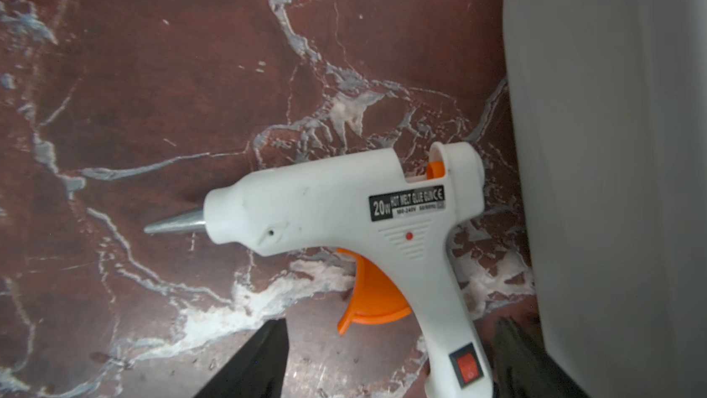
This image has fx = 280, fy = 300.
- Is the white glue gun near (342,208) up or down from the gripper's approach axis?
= up
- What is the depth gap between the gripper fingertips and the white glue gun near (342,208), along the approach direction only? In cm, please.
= 2.5
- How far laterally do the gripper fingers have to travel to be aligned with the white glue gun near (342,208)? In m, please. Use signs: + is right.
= -0.018
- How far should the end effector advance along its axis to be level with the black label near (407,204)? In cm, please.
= 2.8
